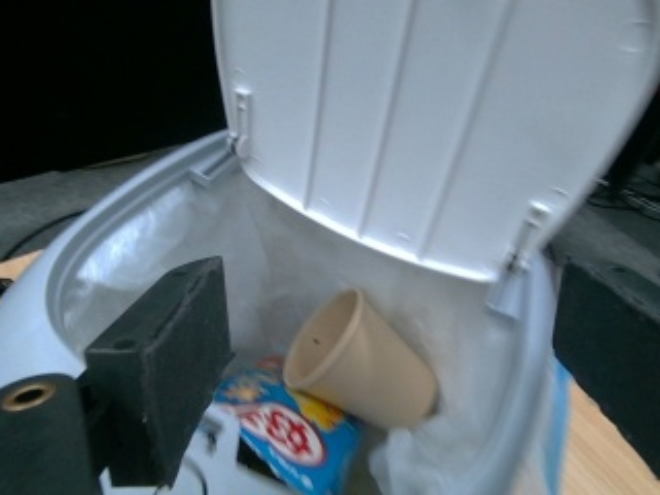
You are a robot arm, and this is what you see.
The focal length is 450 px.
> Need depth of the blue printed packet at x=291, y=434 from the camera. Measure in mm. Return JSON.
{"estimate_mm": 232}
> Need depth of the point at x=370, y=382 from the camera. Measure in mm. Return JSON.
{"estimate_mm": 263}
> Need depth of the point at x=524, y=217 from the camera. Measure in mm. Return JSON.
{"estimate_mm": 180}
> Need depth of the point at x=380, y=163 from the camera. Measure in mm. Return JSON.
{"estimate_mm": 201}
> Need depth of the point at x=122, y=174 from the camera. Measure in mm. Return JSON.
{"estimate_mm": 1478}
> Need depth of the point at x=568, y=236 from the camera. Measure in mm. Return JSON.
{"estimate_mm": 1563}
